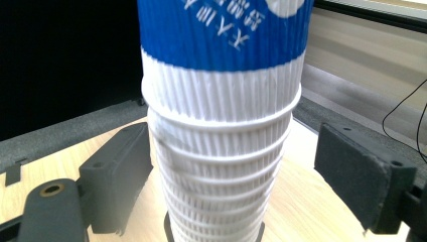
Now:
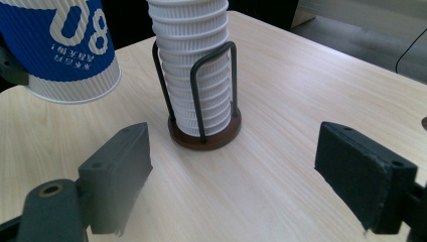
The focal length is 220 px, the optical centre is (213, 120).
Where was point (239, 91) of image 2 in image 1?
hidden
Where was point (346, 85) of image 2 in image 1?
hidden
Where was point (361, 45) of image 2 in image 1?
[347, 94]
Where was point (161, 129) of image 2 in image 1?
out of view
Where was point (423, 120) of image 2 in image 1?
out of view
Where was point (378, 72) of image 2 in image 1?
hidden
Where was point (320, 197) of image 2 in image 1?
out of view
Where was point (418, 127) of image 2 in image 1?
out of view
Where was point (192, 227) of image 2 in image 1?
out of view
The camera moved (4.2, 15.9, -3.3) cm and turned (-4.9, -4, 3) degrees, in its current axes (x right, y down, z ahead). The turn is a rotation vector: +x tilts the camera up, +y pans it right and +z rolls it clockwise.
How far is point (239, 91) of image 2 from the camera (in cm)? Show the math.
Match in image 1: hidden, so can't triangulate
Depth ≈ 37.8 cm
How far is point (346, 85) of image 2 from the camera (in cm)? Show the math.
Match in image 1: hidden, so can't triangulate
Depth ≈ 36.8 cm
